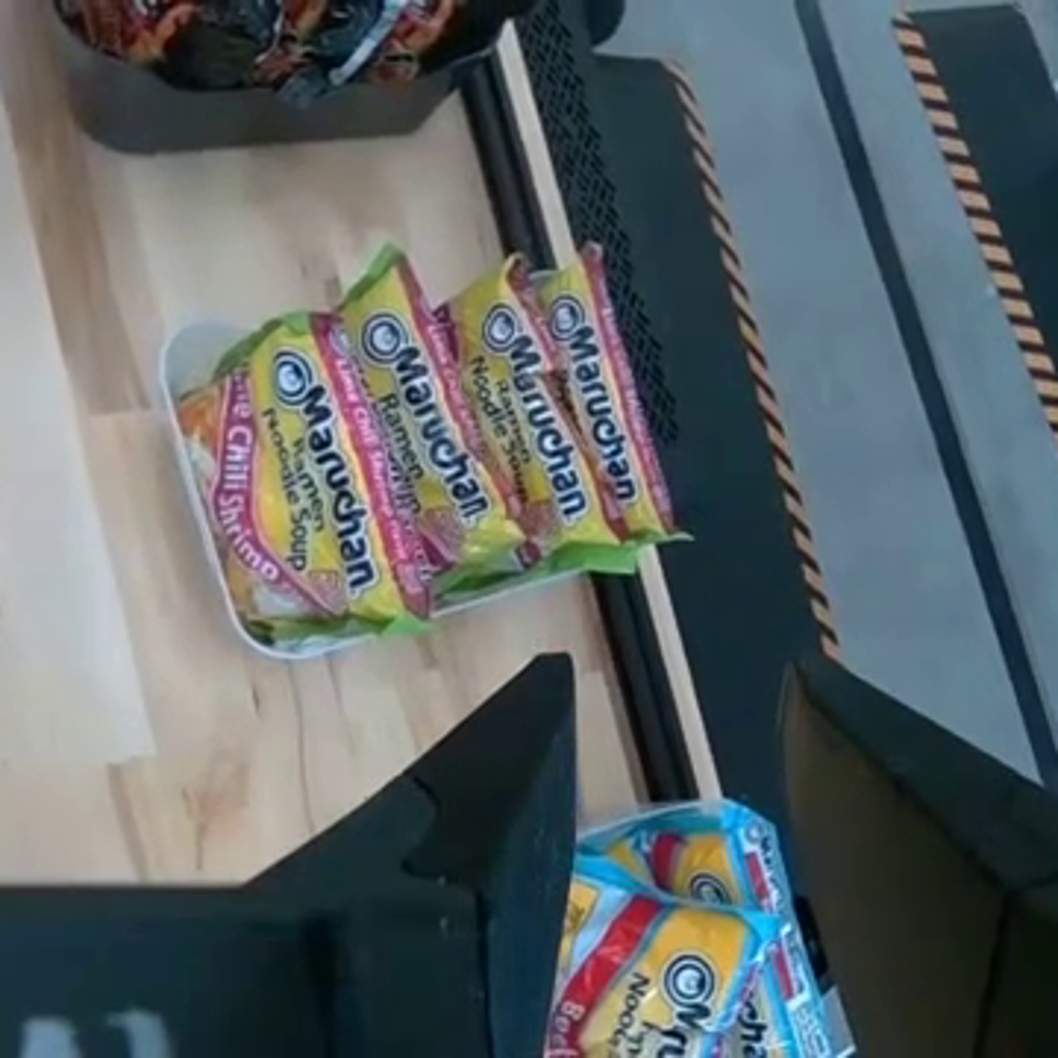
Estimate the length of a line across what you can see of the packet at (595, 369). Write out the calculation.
Actual span ~ 12.5 cm
Opposite edges: (567, 269), (643, 541)
Span in the image = sqrt((643 - 567)**2 + (541 - 269)**2) = 282 px
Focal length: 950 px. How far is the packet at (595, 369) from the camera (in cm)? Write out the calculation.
Depth = focal length * actual span / span in the image = 950 * 12.5 / 282 = 42.1 cm
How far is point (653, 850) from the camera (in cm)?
43.8
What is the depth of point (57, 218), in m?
0.421
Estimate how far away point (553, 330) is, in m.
0.420
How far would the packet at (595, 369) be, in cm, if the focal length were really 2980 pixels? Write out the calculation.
Depth = focal length * actual span / span in the image = 2980 * 12.5 / 282 = 132.1 cm
